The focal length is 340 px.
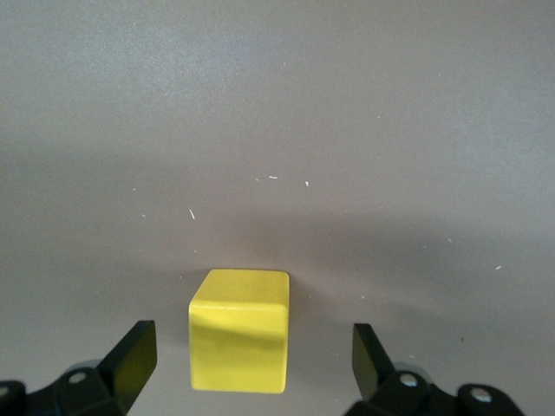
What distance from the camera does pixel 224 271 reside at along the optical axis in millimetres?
210

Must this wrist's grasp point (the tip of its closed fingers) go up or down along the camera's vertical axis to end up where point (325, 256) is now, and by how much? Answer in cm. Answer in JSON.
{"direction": "up", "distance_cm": 3.0}

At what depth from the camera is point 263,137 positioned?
7.77 inches

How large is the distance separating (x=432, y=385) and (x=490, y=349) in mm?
151

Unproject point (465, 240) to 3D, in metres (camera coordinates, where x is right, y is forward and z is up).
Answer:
(0.115, 0.207, -0.019)

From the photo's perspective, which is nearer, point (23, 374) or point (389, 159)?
point (389, 159)

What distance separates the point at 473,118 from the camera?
0.633 feet

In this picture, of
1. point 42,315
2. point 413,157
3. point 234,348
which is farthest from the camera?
point 42,315

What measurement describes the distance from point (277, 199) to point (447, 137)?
10.6cm

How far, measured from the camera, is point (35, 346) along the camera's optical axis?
0.743 ft

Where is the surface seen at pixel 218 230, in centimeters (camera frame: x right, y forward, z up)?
(-3.8, 20.9, -1.3)

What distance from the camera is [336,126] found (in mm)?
196

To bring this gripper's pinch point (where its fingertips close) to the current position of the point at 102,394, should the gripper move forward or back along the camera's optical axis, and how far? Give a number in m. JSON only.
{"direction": "back", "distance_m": 0.066}

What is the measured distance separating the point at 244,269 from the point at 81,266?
10.6 cm

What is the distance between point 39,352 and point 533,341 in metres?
0.331

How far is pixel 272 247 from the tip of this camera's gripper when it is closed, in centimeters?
5.9

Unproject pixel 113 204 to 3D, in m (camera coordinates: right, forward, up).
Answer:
(-0.103, 0.207, 0.003)

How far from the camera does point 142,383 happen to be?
13.5 centimetres

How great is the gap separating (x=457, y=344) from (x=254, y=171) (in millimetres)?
175

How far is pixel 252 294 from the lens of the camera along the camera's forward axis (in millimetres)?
181

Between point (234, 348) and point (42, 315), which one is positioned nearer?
point (234, 348)

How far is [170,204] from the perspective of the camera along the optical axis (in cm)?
20.6

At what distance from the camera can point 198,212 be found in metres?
0.207

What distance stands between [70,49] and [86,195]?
0.084 metres

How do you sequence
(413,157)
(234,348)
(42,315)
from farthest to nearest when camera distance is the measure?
1. (42,315)
2. (413,157)
3. (234,348)

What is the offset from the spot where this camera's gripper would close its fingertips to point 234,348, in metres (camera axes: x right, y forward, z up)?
(-0.012, 0.005, -0.011)

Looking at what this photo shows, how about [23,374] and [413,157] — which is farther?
[23,374]
